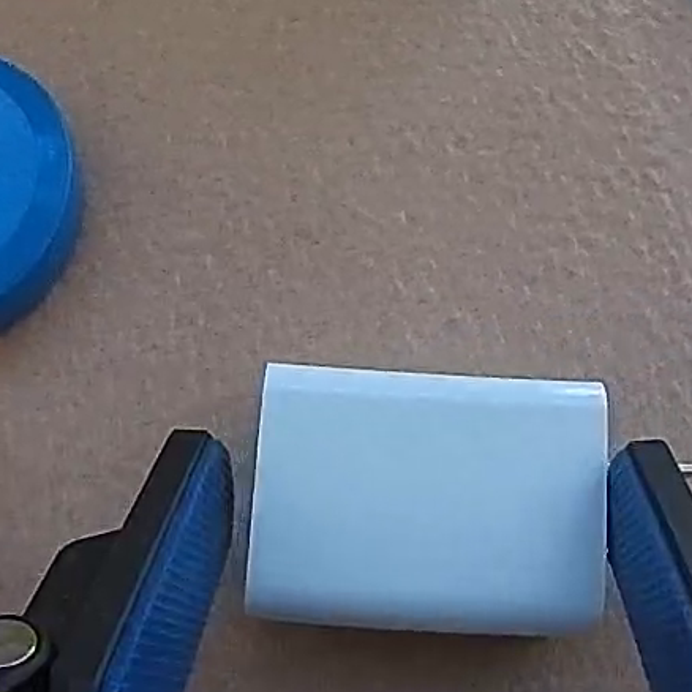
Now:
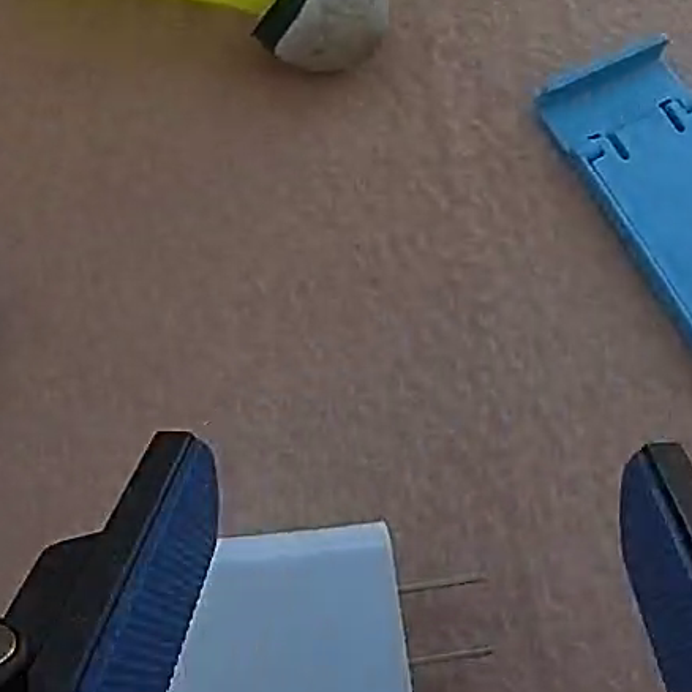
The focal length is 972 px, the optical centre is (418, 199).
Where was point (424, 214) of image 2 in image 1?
[582, 69]
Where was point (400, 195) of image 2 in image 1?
[555, 51]
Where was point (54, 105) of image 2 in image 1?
out of view
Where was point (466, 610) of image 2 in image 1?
hidden
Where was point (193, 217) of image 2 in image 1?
[336, 72]
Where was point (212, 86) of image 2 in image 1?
out of view
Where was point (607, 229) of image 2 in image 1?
out of view
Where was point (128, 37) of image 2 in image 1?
out of view
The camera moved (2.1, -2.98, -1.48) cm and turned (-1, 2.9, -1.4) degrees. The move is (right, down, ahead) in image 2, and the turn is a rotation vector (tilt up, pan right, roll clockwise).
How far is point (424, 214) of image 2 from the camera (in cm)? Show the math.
In image 1: (582, 69)
Lens distortion: small
Without the rotation = (582, 69) rotated by (1, -2.9, 1.4) degrees = (535, 56)
Parallax in y = 56 - 214 = -158 px
Pixels from centre = 56 - 199 = -143 px
Depth = (focal length * move down - pixels from centre * move ahead) / parallax = (972 * (-2.98) - (-143) * (-1.48)) / (-158) = (-2896.56 - 211.64) / (-158) = -3108.2 / (-158) = 19.7 cm
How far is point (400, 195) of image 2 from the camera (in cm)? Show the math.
In image 1: (555, 51)
Lens distortion: small
Without the rotation = (555, 51) rotated by (1, -2.9, 1.4) degrees = (509, 37)
Parallax in y = 37 - 195 = -158 px
Pixels from centre = 37 - 199 = -162 px
Depth = (focal length * move down - pixels from centre * move ahead) / parallax = (972 * (-2.98) - (-162) * (-1.48)) / (-158) = (-2896.56 - 239.76) / (-158) = -3136.32 / (-158) = 19.9 cm
